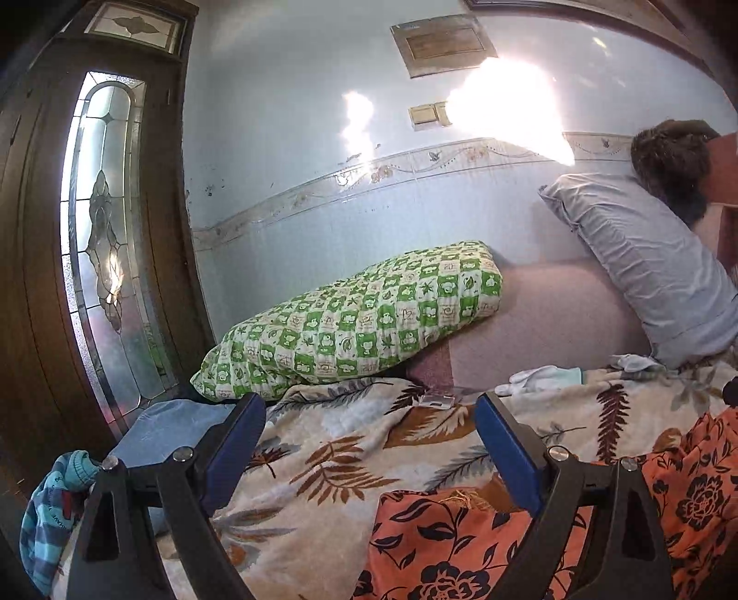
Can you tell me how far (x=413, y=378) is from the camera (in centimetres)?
57.3

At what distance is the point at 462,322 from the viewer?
1.586 feet

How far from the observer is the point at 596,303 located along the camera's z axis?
0.438 meters

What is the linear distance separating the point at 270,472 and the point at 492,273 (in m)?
0.490

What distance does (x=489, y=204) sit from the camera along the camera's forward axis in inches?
28.09

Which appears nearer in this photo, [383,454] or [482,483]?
[482,483]

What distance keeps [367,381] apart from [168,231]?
3.206 feet

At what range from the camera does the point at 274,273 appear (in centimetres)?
98.4

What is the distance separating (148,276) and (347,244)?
74.6cm

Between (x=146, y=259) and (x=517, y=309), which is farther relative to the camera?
(x=146, y=259)

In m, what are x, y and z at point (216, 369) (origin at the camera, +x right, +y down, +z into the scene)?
(-0.312, 0.105, 0.515)

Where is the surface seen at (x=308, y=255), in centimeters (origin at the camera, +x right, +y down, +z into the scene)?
(-20.1, -21.1, 92.5)

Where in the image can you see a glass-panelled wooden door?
[102,240]

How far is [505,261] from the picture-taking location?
0.739 meters

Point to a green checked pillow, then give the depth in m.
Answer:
[360, 319], 0.508 m

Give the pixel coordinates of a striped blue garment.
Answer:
[51,513]

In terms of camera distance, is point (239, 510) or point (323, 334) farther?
point (323, 334)

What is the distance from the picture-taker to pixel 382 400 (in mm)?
502

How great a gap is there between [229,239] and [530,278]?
1.060 meters

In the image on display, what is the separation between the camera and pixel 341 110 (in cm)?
76.2
